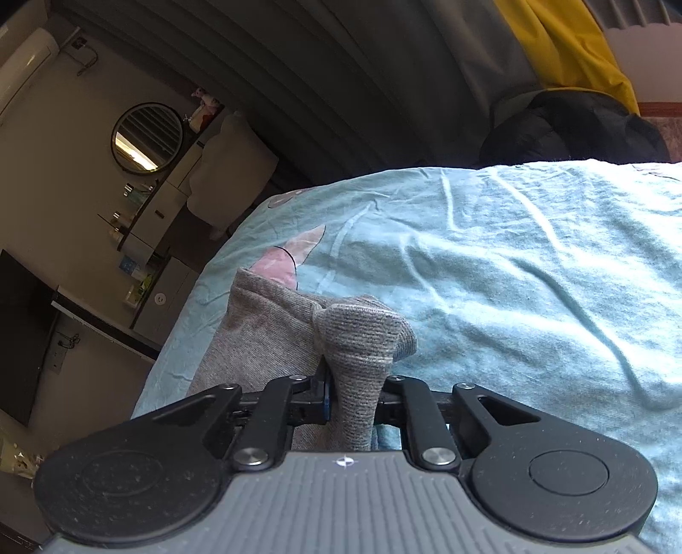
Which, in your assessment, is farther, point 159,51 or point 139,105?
point 139,105

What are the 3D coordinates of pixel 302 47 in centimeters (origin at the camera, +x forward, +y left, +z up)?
(79.6, 13.6, 76.9)

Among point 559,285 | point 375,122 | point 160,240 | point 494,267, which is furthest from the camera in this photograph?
point 160,240

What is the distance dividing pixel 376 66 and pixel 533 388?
0.883 m

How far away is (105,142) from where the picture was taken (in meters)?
1.254

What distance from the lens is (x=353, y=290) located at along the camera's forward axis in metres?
0.235

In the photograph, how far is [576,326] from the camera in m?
0.108

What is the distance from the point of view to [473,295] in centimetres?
15.9

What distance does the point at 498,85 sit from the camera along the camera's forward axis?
61.4cm

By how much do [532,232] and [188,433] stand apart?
0.183 metres

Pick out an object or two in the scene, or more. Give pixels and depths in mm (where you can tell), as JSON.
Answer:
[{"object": "pants", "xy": [358, 333]}, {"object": "sheet", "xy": [532, 272], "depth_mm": 141}]

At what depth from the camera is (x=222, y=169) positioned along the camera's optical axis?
111.4 centimetres

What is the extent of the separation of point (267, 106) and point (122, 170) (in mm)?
894

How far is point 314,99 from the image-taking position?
1047 mm

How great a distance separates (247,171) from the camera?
3.930ft

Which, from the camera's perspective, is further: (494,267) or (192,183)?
(192,183)

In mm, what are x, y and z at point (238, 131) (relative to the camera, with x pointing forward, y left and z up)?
(1107, 422, 622)

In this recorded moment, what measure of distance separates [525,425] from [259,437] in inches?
2.42
